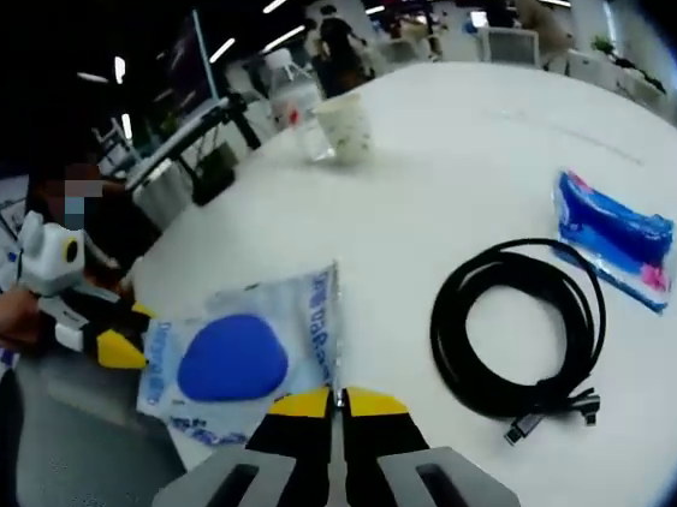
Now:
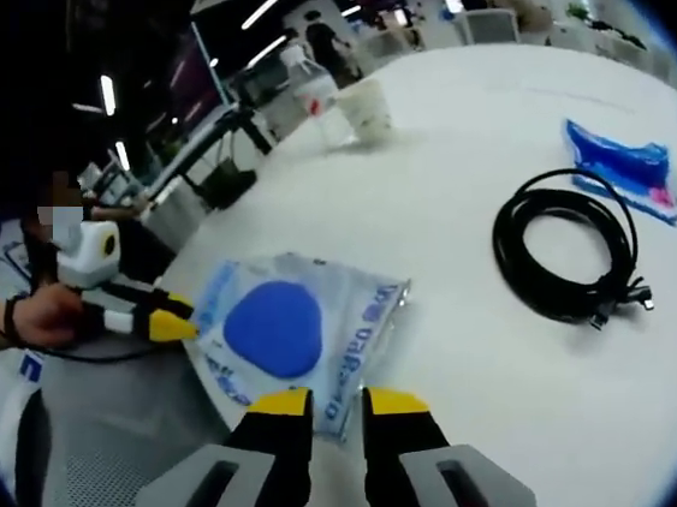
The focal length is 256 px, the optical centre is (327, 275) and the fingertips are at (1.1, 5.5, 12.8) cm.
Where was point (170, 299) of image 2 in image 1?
[132, 311]
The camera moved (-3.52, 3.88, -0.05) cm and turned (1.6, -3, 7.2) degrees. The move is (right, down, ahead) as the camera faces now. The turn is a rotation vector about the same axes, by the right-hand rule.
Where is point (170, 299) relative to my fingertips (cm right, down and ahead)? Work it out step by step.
Same point in image 1: (132, 311)
Lens distortion: too large to triangulate
Estimated depth ~ 25.1 cm
Right of the camera ~ -18.0 cm
Down from the camera ~ 2.8 cm
Offset = (right, down, depth) - fingertips = (-18.0, 2.8, 25.1) - (1.1, 5.5, 12.8) = (-19.1, -2.7, 12.3) cm
Between the fingers? no
